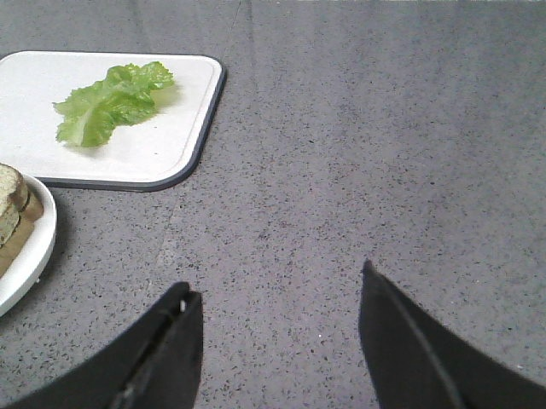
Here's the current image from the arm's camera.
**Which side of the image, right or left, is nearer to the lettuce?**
Left.

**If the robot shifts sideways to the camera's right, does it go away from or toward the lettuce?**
Away from.

